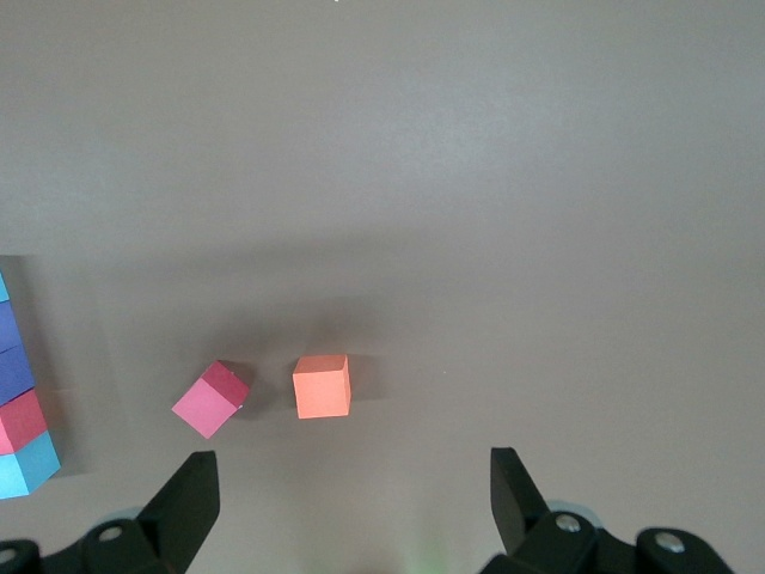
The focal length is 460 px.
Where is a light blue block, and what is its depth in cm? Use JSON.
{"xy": [25, 469], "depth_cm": 58.7}
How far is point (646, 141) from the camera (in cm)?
55.3
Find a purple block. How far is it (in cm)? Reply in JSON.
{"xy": [17, 379], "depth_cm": 59.3}
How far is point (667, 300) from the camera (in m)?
0.598
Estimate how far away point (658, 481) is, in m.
0.660
